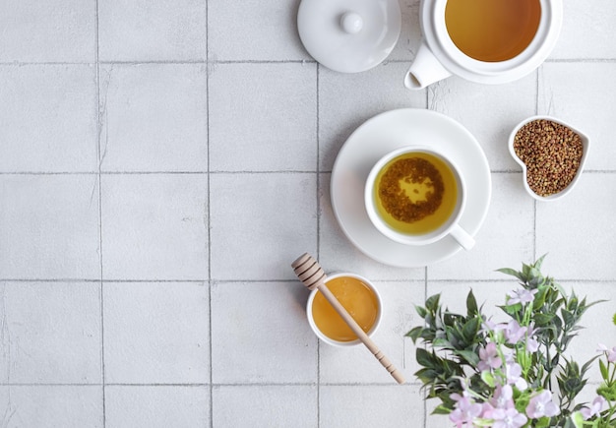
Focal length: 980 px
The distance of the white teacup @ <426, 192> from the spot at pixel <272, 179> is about 0.146 meters.
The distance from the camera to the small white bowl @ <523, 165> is 0.893 meters.
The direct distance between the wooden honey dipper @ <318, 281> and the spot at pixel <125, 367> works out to 0.212 meters.
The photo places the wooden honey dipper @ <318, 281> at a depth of 0.877 meters.
